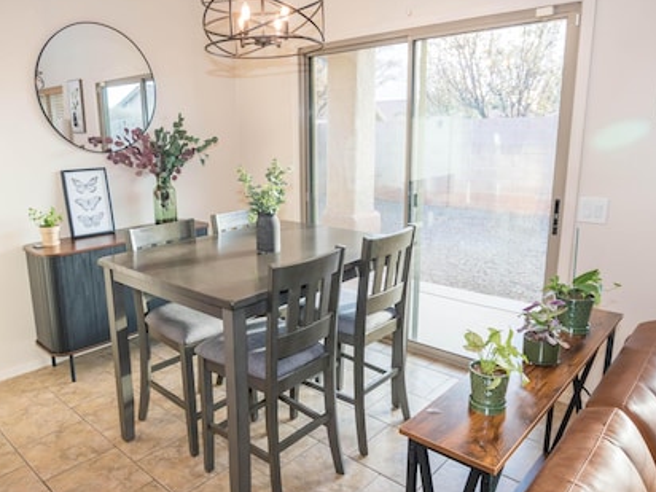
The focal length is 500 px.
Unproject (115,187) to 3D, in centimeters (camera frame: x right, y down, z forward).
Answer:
(-158, -44, 355)

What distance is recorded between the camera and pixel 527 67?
289 centimetres

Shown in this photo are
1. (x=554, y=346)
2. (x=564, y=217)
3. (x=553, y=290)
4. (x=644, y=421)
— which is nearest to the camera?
(x=644, y=421)

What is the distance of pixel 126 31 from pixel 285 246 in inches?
84.6

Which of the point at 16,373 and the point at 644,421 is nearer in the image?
the point at 644,421

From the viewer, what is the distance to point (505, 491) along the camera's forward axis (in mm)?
2277

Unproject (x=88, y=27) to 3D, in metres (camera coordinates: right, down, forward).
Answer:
(-1.64, -1.49, 3.22)

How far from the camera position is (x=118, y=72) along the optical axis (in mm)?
3450

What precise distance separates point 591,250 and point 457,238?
80cm

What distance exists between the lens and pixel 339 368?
3.02 m

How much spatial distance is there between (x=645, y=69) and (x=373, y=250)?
1568 millimetres

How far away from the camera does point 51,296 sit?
290cm

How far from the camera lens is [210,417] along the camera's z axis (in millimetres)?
2216

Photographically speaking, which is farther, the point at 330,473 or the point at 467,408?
the point at 330,473

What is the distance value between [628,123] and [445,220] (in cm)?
115

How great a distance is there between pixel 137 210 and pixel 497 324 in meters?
2.70

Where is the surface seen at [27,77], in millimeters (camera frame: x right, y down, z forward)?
(-1910, -1074, 2970)

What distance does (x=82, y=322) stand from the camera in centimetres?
303

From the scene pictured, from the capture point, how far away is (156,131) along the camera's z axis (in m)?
3.50

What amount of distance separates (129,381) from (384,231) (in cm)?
211

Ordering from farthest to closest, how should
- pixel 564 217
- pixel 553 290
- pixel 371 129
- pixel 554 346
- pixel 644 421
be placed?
pixel 371 129 → pixel 564 217 → pixel 553 290 → pixel 554 346 → pixel 644 421

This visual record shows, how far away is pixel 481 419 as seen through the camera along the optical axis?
154 centimetres

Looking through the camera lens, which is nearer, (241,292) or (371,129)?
(241,292)
